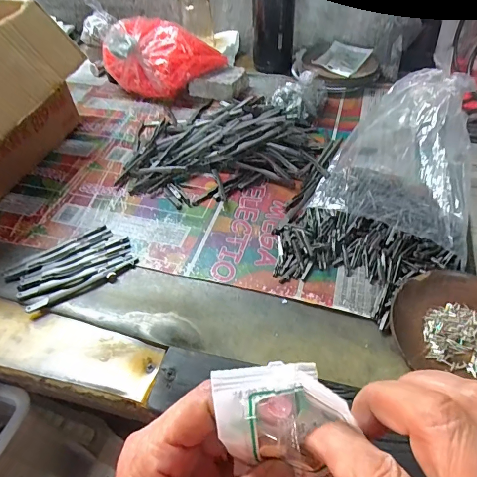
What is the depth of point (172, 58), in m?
0.518
